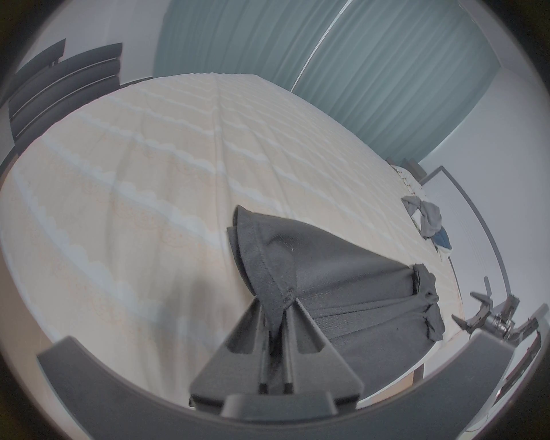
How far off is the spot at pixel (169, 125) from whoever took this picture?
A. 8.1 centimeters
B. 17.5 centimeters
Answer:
B.
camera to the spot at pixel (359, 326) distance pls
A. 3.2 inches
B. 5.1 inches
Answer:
B.
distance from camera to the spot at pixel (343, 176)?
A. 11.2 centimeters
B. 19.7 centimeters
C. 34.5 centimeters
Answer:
C.
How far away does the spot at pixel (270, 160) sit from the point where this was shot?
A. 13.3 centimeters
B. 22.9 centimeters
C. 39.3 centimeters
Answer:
B.
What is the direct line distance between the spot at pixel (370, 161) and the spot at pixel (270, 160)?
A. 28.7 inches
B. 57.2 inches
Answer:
A.
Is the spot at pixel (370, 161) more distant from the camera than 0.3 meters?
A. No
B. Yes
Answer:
B.
